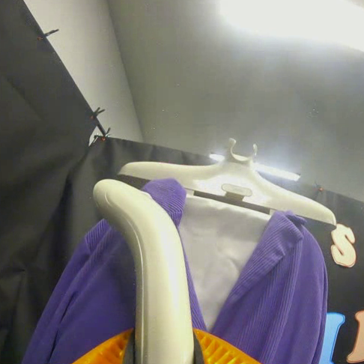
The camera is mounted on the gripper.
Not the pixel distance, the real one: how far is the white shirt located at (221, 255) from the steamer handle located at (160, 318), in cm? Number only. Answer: 21.9
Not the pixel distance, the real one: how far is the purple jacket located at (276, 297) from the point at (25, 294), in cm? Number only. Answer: 73.9
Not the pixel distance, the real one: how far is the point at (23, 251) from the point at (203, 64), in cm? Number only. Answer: 229.8
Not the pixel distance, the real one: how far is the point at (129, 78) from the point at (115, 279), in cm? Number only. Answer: 277.1
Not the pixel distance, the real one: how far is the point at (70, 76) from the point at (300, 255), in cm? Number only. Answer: 124.3
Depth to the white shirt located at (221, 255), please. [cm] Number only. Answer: 30.5
